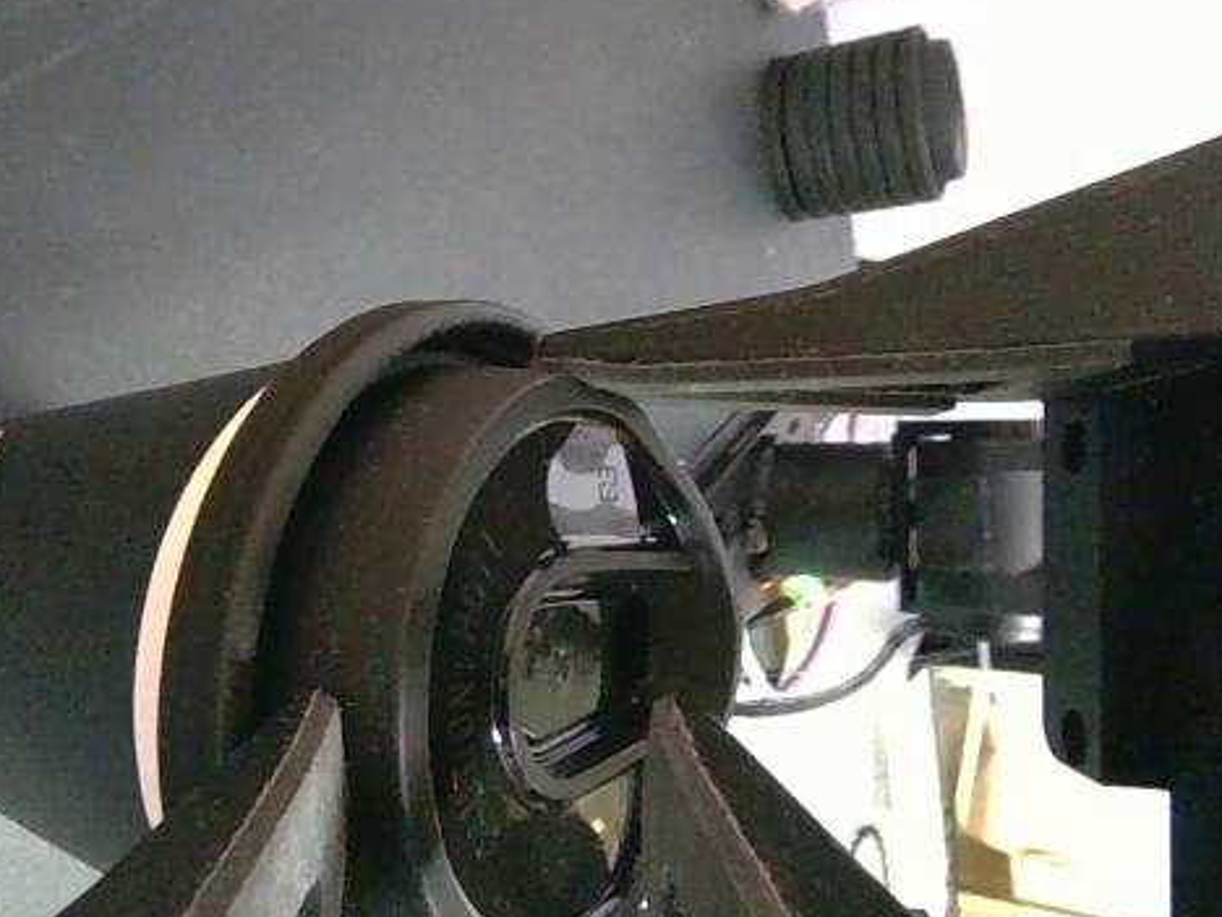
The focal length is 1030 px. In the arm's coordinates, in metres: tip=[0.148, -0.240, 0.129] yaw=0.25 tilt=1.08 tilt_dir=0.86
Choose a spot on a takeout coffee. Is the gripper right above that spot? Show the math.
Takeout coffee: at (69, 560)
Going straight down, the gripper lands at: (442, 750)
Error right in the picture ≈ -0.012 m
Error up in the picture ≈ 0.017 m
Picture right, in the arm's axes = (cos(yaw), sin(yaw)) = (cos(0.25), sin(0.25)) = (0.969, 0.247)
Picture up, in the arm's axes = (-sin(yaw), cos(yaw)) = (-0.247, 0.969)
Move = error right · picture right + error up · picture up = -0.012 · (0.969, 0.247) + 0.017 · (-0.247, 0.969) = (-0.016, 0.014) m
Goal = tip + move = (0.148, -0.240) + (-0.016, 0.014) = (0.132, -0.226) m
Distance to move = √((-0.016)² + 0.014²) = 0.021 m
Lined up (within 0.02 m)? 0.021 ≥ 0.02, so no
